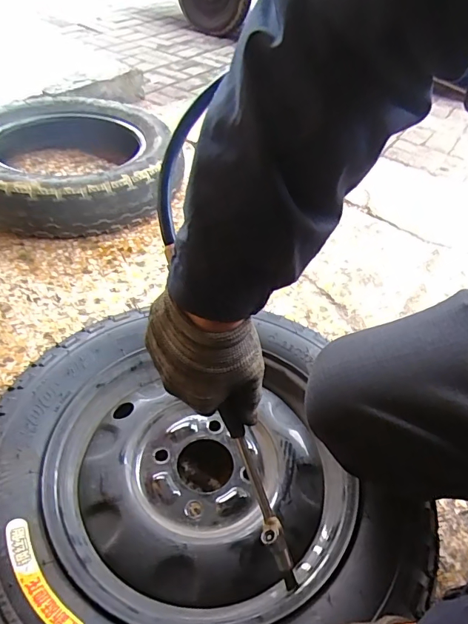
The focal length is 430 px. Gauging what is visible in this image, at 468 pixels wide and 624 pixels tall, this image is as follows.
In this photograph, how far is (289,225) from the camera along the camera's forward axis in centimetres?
27.7

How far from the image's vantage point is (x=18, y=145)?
1034mm

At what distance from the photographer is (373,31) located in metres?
0.210

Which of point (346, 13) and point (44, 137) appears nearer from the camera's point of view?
point (346, 13)

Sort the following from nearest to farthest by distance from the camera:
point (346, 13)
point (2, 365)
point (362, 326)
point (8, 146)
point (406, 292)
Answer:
1. point (346, 13)
2. point (2, 365)
3. point (362, 326)
4. point (406, 292)
5. point (8, 146)

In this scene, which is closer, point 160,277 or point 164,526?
point 164,526

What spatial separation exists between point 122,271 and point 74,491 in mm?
443

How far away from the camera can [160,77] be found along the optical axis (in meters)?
2.235

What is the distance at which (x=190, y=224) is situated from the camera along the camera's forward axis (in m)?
0.285

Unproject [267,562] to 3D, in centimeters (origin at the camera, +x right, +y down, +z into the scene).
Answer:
(3.2, 23.9, 39.7)

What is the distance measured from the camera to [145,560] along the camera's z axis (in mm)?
388

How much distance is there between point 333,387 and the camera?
1.214 ft

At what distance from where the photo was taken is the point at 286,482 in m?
0.449

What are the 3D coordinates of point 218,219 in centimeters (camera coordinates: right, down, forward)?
(-1.0, -5.8, 27.5)

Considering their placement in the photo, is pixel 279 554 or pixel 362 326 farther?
pixel 362 326

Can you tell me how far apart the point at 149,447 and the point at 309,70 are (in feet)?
1.303

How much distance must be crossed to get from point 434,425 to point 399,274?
1.918ft

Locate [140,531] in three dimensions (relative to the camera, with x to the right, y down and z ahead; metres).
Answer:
(-0.090, 0.211, 0.404)

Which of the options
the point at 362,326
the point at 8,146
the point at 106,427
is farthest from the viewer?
the point at 8,146

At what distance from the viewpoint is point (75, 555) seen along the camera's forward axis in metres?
0.378

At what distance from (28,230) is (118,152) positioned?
0.399 metres

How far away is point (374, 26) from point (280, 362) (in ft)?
1.302

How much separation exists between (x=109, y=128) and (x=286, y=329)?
77.3 cm
